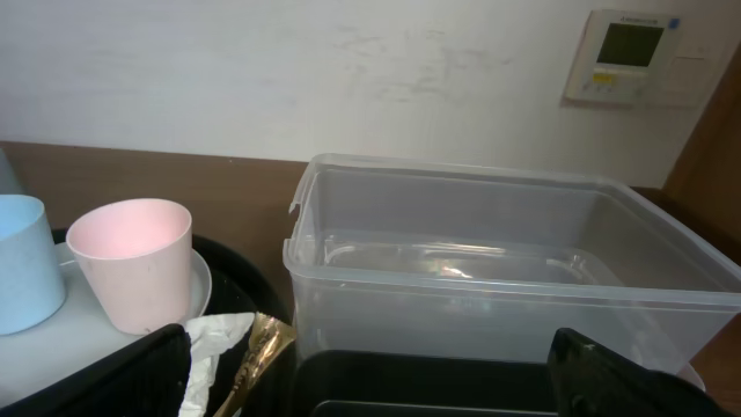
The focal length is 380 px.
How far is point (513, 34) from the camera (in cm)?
53.5
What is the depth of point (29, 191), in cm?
46.2
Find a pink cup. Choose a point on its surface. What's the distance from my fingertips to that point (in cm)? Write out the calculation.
Where the fingertips would meet: pixel (366, 345), depth ≈ 9.5 cm
Pink cup: pixel (130, 238), depth ≈ 29.2 cm
Forward = object depth - fingertip depth = 29.2 - 9.5 = 19.7 cm
Right of the fingertips ≈ -18.5 cm
Down from the fingertips ≈ -1.1 cm
Distance = sqrt(forward^2 + right^2 + down^2) = sqrt(19.7^2 + (-18.5)^2 + (-1.1)^2) = 27.0 cm
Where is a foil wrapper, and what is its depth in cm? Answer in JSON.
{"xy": [273, 335], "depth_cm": 24.5}
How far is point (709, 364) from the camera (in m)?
0.325
